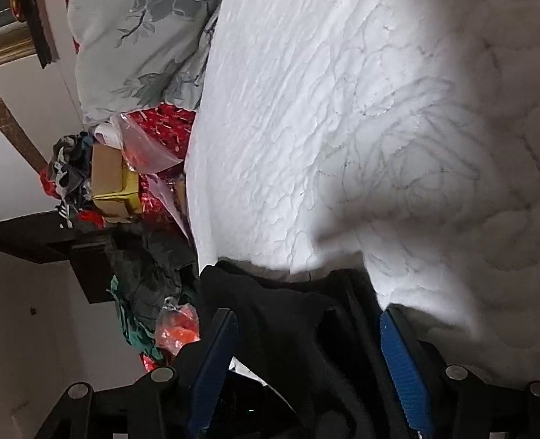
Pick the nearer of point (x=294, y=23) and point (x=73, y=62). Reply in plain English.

That would be point (x=294, y=23).

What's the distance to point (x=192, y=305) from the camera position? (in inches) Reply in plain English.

Estimated at 34.7 inches.

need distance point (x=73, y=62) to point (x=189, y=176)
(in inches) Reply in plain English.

Estimated: 22.9 inches.

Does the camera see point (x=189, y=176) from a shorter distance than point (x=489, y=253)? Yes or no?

No

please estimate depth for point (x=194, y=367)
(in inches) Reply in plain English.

3.1 inches or so.

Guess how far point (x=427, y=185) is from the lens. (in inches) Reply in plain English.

The camera is 3.3 inches from point (x=427, y=185).

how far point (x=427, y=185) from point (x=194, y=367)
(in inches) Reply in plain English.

They're about 3.5 inches apart.

